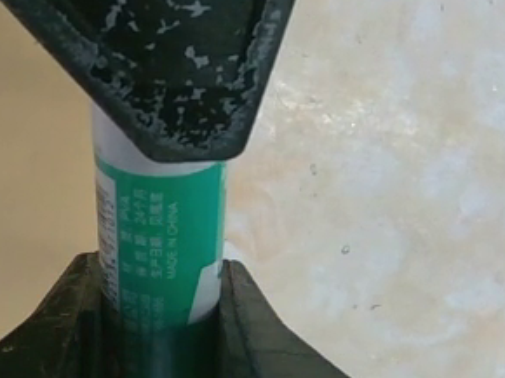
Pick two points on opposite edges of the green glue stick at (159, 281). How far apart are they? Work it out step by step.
Real size ~ 1.7 cm
Opposite edges: (102, 285), (219, 278)
Size in the image = sqrt((219 - 102)**2 + (285 - 278)**2) = 117 px
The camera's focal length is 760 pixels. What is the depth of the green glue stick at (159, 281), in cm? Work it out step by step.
Depth = focal length * real size / size in the image = 760 * 1.7 / 117 = 11.0 cm
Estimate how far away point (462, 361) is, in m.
0.251
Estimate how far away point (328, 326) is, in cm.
24.6
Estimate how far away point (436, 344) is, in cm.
24.9
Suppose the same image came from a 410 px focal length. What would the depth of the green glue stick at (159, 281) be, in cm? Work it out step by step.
Depth = focal length * real size / size in the image = 410 * 1.7 / 117 = 6.0 cm
